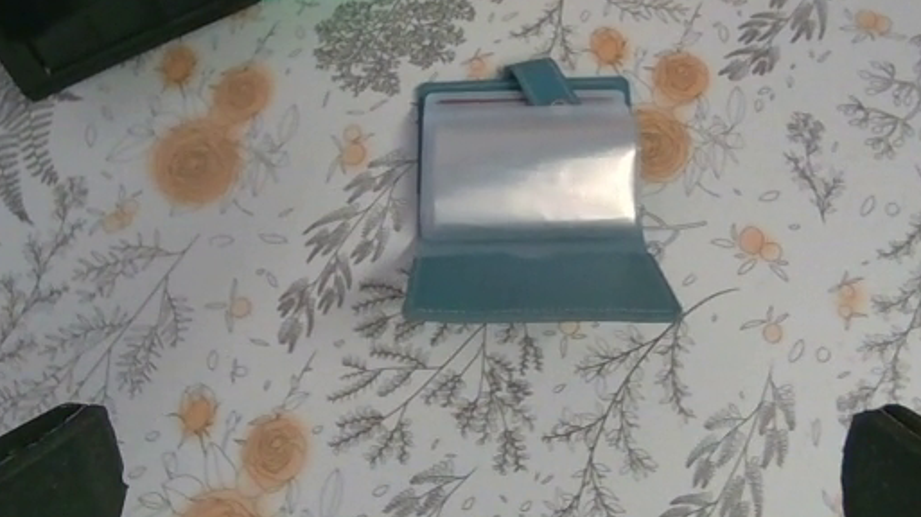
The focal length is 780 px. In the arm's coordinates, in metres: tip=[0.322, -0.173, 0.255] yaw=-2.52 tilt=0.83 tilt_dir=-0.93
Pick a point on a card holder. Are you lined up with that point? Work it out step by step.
Card holder: at (530, 237)
Spot straight below the gripper: (501, 475)
Offset right in the image ≈ 0.015 m
Offset up in the image ≈ 0.100 m
Image right, in the arm's axes = (cos(yaw), sin(yaw)) = (cos(-2.52), sin(-2.52)) = (-0.813, -0.582)
Image up, in the arm's axes = (-sin(yaw), cos(yaw)) = (0.582, -0.813)
Move = offset right * image right + offset up * image up = 0.015 * (-0.813, -0.582) + 0.100 * (0.582, -0.813) = (0.046, -0.090) m
New position = tip + move = (0.322, -0.173) + (0.046, -0.090) = (0.368, -0.263) m
Distance to move = sqrt(0.046^2 + (-0.090)^2) = 0.101 m
Lined up (within 0.02 m)? 0.101 >= 0.02, so no
